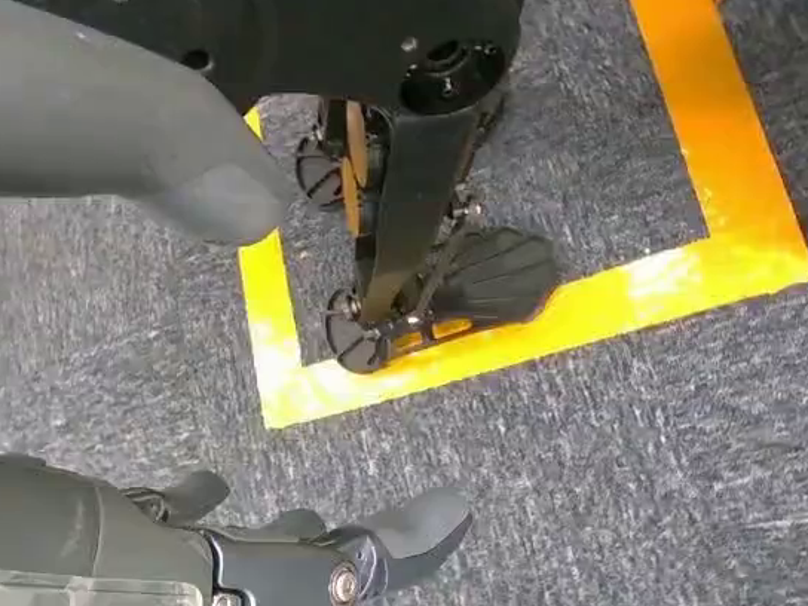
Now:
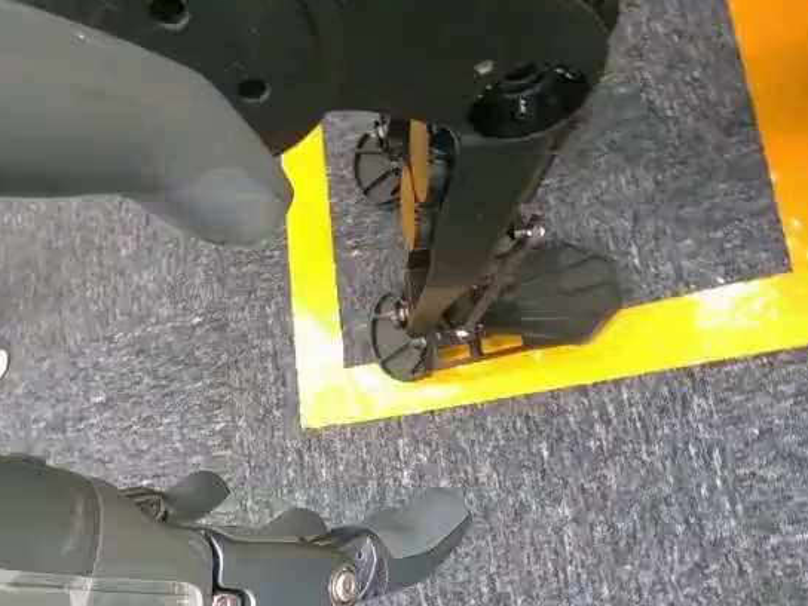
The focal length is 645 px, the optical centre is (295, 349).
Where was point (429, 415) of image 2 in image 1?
[389, 404]
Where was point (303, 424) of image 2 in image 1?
[267, 425]
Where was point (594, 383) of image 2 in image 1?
[542, 358]
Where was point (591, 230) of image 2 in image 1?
[526, 214]
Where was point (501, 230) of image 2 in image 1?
[440, 211]
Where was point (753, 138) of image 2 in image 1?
[664, 118]
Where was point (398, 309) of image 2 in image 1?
[350, 302]
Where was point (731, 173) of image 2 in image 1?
[647, 150]
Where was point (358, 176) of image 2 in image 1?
[301, 178]
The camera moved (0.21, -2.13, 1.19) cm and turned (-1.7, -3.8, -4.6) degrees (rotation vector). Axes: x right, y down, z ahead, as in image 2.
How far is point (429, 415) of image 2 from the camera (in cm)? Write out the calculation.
Same point in image 1: (389, 404)
Lens distortion: small
Corrected for the turn = (389, 404) rotated by (1.7, 3.8, 4.6) degrees = (429, 394)
Disparity in y = 394 − 415 = -21 px
Pixels from centre = 394 − 349 = 45 px
Depth = (focal length × move down − pixels from centre × move ahead) / disparity = (645 × (-2.13) − 45 × 1.19) / (-21) = (-1373.85 − 53.55) / (-21) = -1427.4 / (-21) = 68.0 cm
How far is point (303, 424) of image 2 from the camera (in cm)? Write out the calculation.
Same point in image 1: (267, 425)
Lens distortion: small
Corrected for the turn = (267, 425) rotated by (1.7, 3.8, 4.6) degrees = (305, 405)
Disparity in y = 405 − 424 = -19 px
Pixels from centre = 405 − 349 = 56 px
Depth = (focal length × move down − pixels from centre × move ahead) / disparity = (645 × (-2.13) − 56 × 1.19) / (-19) = (-1373.85 − 66.64) / (-19) = -1440.49 / (-19) = 75.8 cm
